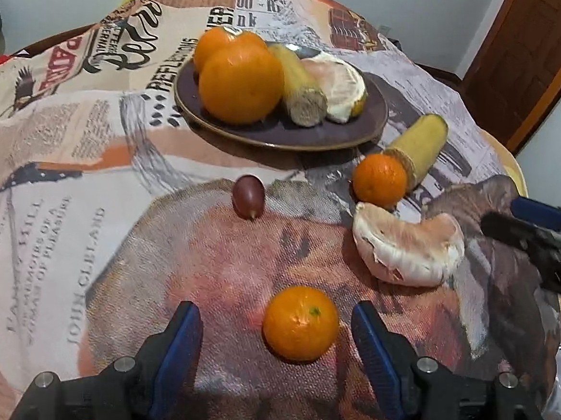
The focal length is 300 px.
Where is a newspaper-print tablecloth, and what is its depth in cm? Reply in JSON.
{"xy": [37, 210], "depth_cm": 13.5}
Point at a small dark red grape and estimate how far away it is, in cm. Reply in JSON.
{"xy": [248, 196], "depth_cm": 16.8}
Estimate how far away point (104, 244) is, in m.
0.14
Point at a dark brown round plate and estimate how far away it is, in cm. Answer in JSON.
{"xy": [354, 134], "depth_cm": 22.1}
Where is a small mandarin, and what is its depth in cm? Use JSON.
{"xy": [301, 323], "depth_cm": 11.4}
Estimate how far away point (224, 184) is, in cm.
18.4
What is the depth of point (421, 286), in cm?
16.0
